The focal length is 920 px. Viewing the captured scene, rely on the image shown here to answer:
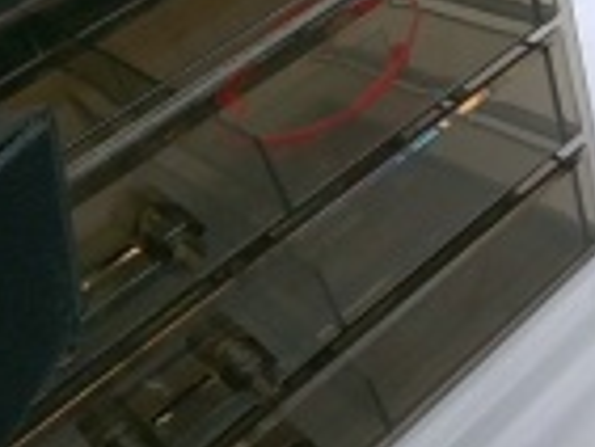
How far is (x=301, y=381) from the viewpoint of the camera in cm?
19.7

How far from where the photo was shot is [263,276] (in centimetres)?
18.1

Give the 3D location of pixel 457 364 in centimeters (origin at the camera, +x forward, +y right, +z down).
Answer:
(22.4, 4.0, 3.5)

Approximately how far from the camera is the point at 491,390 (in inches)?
8.71

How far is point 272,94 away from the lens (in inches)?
6.59

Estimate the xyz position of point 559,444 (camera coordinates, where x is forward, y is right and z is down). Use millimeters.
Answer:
(203, 59, 50)

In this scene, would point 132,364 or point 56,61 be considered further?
point 56,61

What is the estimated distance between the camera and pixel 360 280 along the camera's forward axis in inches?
7.71

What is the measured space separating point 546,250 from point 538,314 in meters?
0.018

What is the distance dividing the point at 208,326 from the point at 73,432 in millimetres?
29

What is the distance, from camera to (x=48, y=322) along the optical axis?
0.094 m

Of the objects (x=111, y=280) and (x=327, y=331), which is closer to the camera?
(x=111, y=280)

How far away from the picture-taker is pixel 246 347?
0.598ft

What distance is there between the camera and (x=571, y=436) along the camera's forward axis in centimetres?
20.4

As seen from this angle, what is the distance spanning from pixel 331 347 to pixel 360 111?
5.2 centimetres

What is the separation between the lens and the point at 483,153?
203 mm

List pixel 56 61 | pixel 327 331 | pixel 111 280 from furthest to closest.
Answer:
1. pixel 56 61
2. pixel 327 331
3. pixel 111 280

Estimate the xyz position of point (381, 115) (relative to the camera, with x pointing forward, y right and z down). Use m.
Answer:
(0.183, 0.017, -0.022)

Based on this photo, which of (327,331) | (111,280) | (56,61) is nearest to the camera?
(111,280)

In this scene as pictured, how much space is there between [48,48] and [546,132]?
0.135 m

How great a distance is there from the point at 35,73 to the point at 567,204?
14.5 centimetres

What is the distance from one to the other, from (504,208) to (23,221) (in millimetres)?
144
